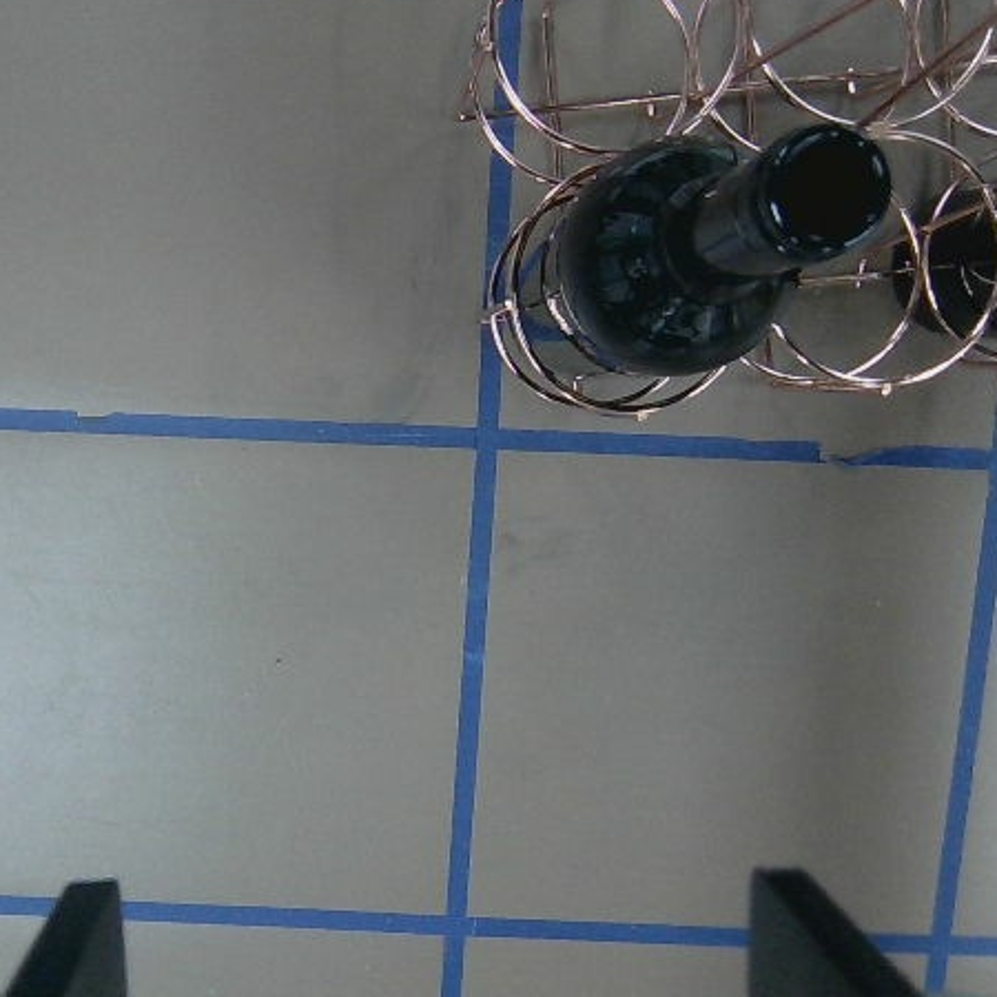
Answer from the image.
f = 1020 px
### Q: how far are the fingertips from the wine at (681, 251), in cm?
18.9 cm

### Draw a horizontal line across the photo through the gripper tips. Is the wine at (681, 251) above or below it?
above

